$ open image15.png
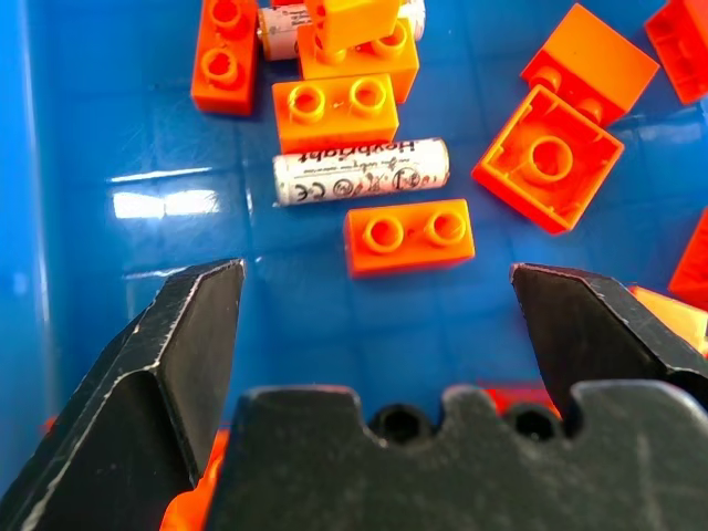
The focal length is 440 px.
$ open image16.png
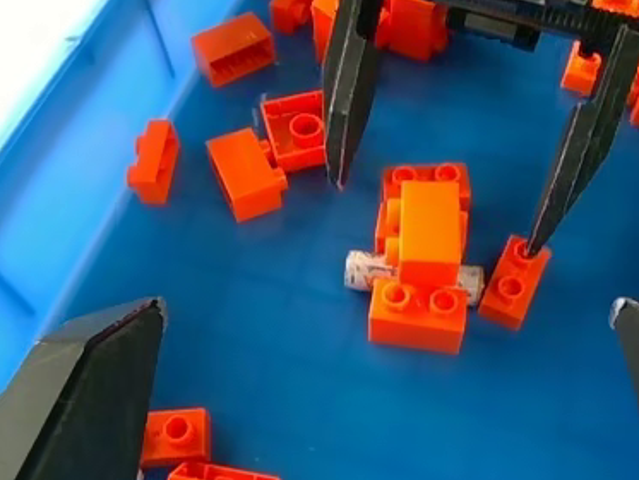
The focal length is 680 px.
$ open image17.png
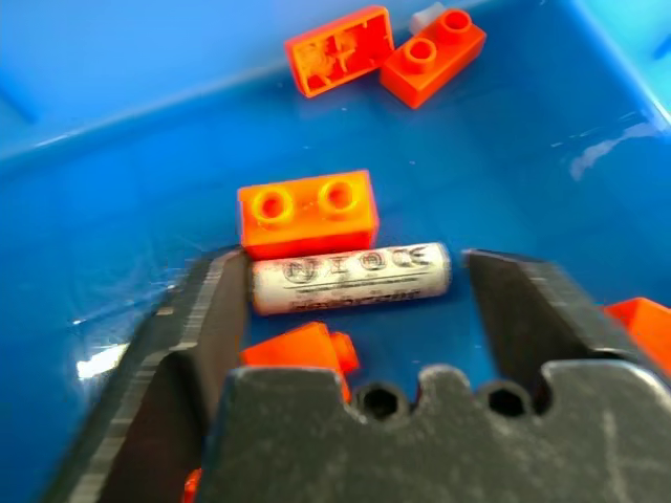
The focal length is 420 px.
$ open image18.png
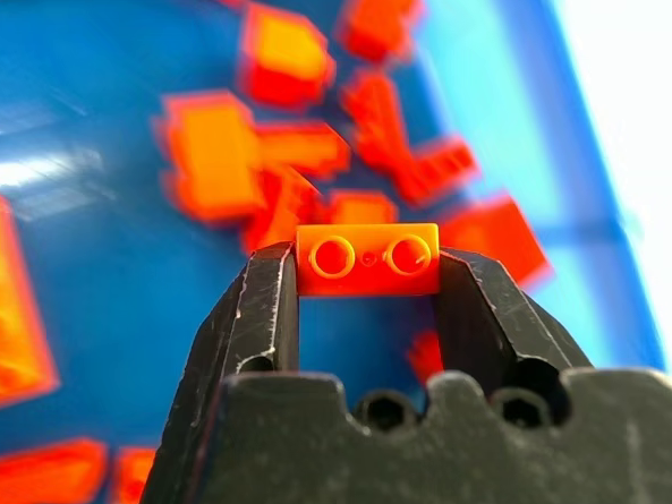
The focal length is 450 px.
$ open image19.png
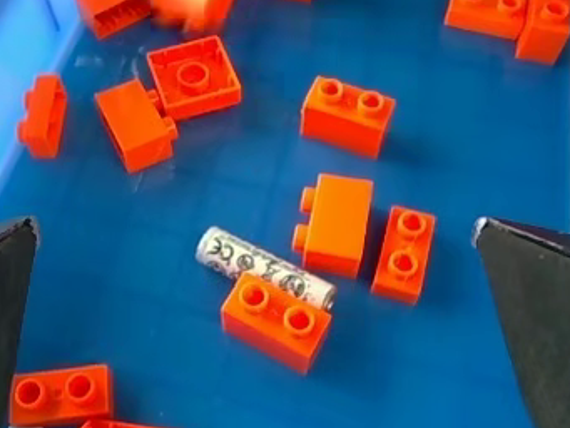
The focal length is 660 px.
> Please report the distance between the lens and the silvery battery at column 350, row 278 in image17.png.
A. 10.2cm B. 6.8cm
A. 10.2cm
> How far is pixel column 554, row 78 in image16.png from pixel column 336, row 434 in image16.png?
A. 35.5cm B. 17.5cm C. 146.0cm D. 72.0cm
B. 17.5cm
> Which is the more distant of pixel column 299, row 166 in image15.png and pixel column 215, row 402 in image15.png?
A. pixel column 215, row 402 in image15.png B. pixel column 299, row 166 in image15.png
B. pixel column 299, row 166 in image15.png
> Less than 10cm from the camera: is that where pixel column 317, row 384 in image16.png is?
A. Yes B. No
B. No
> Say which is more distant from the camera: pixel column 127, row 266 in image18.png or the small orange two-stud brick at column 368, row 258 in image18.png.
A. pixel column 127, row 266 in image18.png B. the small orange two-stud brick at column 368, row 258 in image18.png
A. pixel column 127, row 266 in image18.png
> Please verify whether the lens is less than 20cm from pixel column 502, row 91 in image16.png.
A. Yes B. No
B. No
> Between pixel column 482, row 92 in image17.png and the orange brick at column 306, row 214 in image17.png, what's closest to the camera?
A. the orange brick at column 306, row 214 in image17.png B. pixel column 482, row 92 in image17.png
A. the orange brick at column 306, row 214 in image17.png
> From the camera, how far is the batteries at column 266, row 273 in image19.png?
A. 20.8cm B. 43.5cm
A. 20.8cm
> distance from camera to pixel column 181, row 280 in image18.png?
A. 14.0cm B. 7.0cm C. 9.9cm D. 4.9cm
A. 14.0cm
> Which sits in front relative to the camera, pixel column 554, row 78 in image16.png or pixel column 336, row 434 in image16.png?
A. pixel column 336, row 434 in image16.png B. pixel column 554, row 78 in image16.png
A. pixel column 336, row 434 in image16.png
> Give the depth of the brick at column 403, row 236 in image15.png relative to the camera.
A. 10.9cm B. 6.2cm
A. 10.9cm
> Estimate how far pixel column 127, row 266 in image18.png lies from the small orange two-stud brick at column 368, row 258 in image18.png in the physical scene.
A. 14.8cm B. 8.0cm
B. 8.0cm
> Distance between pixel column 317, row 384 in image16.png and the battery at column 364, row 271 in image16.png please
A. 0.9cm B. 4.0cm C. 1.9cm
B. 4.0cm
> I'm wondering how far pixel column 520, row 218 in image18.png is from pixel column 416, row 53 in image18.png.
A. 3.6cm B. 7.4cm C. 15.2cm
B. 7.4cm
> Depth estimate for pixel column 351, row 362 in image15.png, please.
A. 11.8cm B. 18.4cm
A. 11.8cm
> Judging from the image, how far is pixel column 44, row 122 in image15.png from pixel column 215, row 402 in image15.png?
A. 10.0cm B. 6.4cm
A. 10.0cm
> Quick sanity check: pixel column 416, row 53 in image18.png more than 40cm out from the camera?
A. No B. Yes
A. No
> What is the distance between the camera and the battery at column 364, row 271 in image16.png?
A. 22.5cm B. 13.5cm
A. 22.5cm
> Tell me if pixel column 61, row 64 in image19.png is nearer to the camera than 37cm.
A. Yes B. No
A. Yes
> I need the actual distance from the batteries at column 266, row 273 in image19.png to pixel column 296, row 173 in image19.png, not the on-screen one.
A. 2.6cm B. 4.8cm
B. 4.8cm
